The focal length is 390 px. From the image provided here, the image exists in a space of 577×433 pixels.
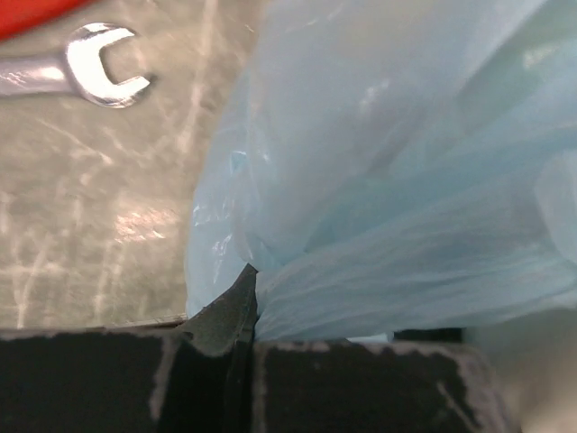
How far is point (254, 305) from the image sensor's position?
0.311ft

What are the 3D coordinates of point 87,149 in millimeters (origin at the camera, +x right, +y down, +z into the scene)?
(-122, -41, 235)

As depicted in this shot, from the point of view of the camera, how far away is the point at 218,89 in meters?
0.23

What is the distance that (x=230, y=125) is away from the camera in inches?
9.52

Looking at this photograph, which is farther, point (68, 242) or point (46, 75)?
point (68, 242)

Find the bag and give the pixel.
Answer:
(445, 180)

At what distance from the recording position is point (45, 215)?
244 mm

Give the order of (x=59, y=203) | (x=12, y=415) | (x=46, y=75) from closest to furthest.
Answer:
(x=12, y=415) → (x=46, y=75) → (x=59, y=203)

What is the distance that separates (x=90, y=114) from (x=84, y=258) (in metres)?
0.10

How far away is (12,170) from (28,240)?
1.82 inches

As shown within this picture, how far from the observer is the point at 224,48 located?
0.23 meters

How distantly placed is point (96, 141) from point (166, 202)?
55 millimetres

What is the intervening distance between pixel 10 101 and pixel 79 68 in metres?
0.05

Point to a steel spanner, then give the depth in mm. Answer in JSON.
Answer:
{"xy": [40, 77], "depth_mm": 214}

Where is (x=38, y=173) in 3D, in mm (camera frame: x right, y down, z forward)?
(-153, -26, 235)

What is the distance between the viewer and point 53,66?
0.21 meters

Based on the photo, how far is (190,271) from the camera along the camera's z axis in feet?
0.89

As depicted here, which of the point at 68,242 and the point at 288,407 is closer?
the point at 288,407

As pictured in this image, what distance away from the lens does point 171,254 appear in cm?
26.6
